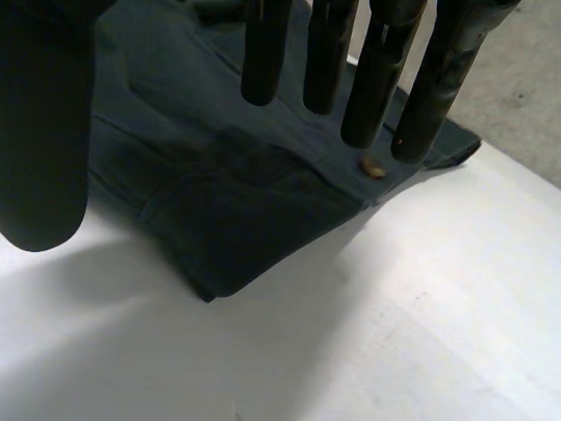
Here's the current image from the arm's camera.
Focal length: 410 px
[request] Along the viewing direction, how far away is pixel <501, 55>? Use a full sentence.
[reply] The camera sees pixel <501, 55> at a depth of 24.1 inches.
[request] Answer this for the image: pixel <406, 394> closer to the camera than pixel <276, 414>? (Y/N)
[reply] N.
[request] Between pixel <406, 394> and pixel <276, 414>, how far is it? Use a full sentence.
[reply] The segment joining pixel <276, 414> and pixel <406, 394> has a length of 2.1 inches.
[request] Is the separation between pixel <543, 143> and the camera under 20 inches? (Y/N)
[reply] N.
